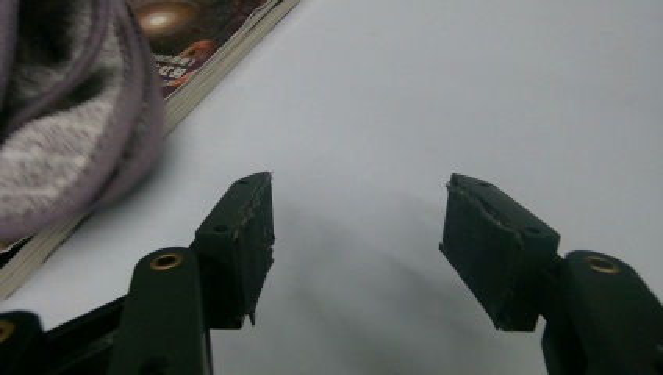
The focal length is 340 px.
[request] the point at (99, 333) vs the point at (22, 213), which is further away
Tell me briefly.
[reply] The point at (22, 213), I'd say.
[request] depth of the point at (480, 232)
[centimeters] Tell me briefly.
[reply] It's 7.5 cm away.
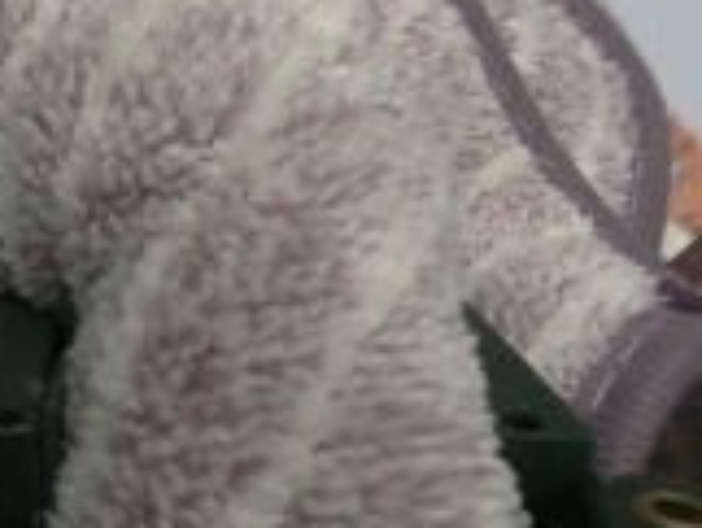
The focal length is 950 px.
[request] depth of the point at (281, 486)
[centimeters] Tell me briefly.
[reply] It's 6.3 cm away.
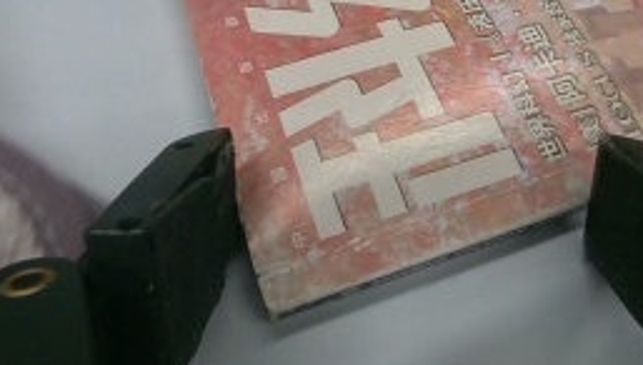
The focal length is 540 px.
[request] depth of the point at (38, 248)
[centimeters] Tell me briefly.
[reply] It's 9.8 cm away.
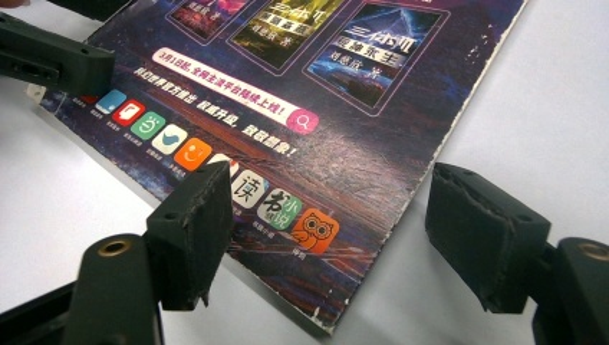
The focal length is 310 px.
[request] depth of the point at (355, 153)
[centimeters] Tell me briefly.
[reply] It's 10.8 cm away.
